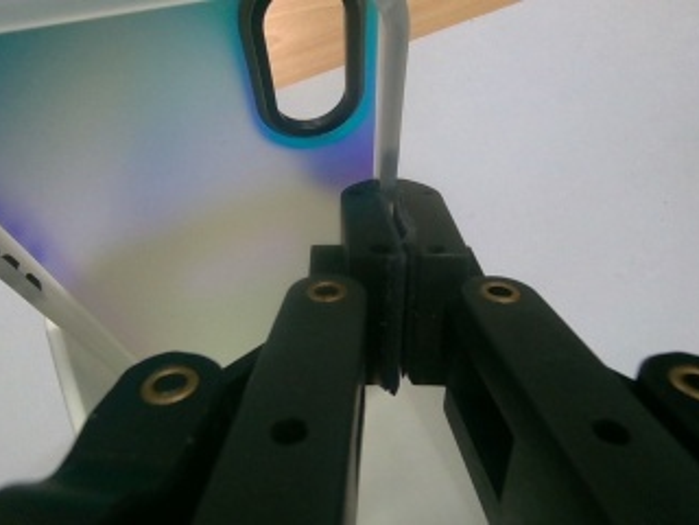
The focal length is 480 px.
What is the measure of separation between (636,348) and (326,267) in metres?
0.19

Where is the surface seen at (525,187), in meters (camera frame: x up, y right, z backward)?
(0.040, 0.094, -0.251)

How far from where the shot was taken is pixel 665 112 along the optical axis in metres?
0.28

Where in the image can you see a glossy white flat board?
[162,184]

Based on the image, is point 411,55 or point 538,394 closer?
point 538,394

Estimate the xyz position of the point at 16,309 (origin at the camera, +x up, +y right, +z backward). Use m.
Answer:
(-0.020, -0.145, -0.207)

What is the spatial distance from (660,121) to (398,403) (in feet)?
0.76

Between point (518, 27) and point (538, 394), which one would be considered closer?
point (538, 394)

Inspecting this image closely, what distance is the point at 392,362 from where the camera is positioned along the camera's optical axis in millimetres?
93

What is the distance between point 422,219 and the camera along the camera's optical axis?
101 millimetres

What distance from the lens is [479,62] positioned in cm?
28.7

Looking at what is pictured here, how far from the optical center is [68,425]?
0.620 ft

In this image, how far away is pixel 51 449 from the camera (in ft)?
0.61

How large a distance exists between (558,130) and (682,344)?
130mm

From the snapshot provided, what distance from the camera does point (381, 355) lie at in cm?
9.3

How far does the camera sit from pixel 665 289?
23.1 centimetres

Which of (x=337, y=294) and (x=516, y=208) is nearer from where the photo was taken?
(x=337, y=294)

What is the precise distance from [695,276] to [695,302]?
0.01 metres
